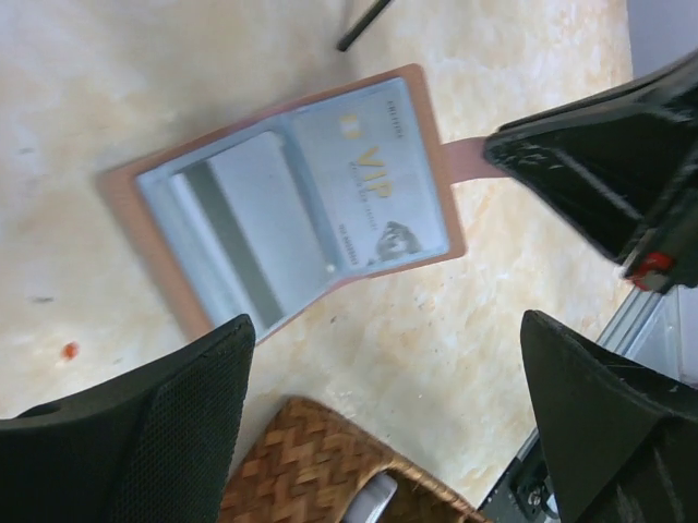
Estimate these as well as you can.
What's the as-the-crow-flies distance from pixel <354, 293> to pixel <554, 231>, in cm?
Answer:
About 23 cm.
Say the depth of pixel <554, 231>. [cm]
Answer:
About 42 cm.
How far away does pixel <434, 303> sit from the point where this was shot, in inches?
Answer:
About 13 in.
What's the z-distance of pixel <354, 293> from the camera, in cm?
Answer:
About 29 cm.
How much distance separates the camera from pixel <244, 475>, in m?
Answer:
About 0.25 m.
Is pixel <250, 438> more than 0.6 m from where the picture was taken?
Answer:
Nope.
